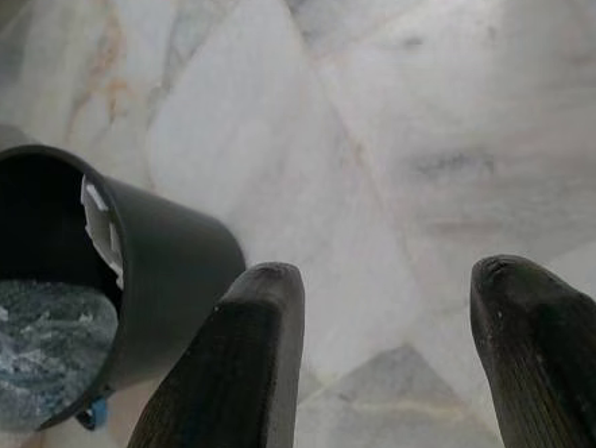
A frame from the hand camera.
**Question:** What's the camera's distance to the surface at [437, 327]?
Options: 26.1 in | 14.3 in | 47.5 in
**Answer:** 26.1 in

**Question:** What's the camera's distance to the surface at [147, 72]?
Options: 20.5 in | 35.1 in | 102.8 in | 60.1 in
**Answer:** 35.1 in

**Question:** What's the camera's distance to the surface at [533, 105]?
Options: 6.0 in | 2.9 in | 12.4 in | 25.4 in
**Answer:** 25.4 in

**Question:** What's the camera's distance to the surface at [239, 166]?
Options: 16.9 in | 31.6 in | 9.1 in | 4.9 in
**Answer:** 31.6 in

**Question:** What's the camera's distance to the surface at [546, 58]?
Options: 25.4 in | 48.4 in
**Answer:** 25.4 in

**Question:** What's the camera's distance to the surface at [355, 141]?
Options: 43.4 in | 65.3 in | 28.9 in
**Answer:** 28.9 in

